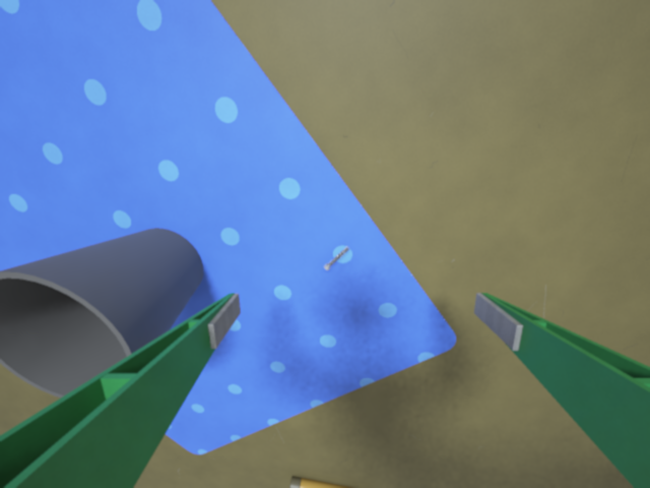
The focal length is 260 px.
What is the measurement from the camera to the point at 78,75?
0.153 meters

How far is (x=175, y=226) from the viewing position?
187mm

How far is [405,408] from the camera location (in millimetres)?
240

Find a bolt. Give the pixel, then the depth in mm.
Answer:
(336,258), 180 mm

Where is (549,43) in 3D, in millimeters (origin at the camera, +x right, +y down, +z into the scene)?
(108, -96, 126)

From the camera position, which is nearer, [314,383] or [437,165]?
[437,165]

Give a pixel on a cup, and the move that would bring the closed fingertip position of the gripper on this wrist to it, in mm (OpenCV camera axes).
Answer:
[109, 285], offset (-114, -8, 0)

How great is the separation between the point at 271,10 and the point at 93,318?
20.9cm

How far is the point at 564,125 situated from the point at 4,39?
0.313 m

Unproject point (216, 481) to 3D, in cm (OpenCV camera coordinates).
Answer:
(-13.6, 29.7, 33.0)

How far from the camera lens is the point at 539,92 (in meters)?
0.134

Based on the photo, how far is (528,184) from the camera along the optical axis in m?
0.152

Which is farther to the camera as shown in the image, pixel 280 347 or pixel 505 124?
pixel 280 347

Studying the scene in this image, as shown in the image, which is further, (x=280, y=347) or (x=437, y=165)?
(x=280, y=347)

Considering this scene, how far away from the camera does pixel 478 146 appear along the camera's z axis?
5.80 inches

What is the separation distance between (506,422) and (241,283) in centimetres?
26.0

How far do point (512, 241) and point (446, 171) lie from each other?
0.064 metres

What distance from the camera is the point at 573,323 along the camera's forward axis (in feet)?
0.611

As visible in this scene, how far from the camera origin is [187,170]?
0.169 m
